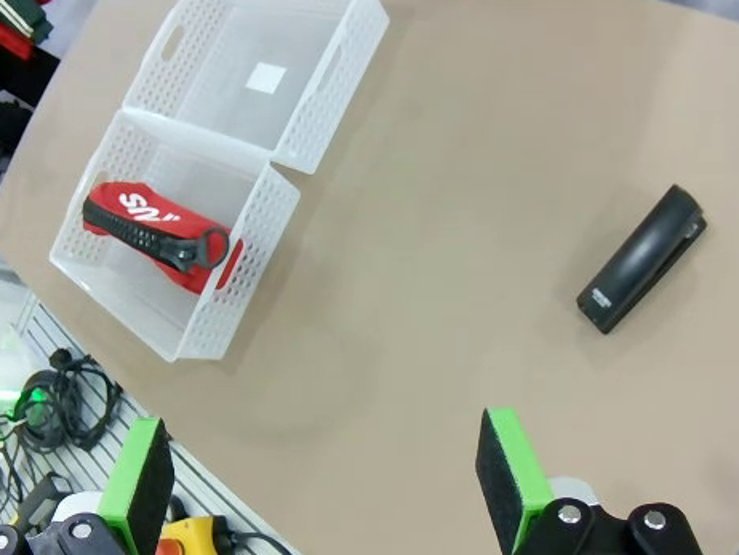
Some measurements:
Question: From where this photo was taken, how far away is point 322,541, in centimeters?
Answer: About 48 centimeters from the camera.

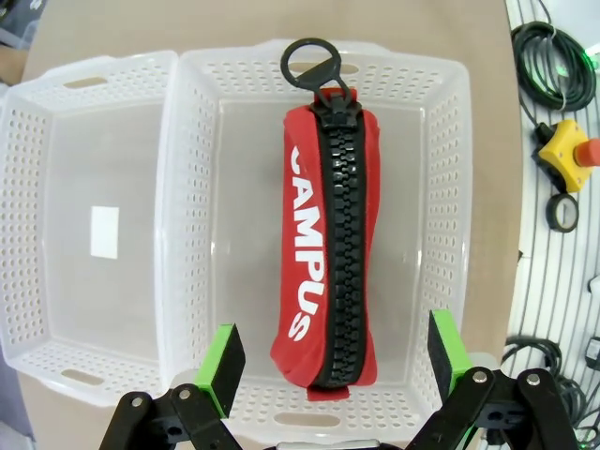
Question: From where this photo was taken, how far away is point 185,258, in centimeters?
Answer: About 25 centimeters from the camera.

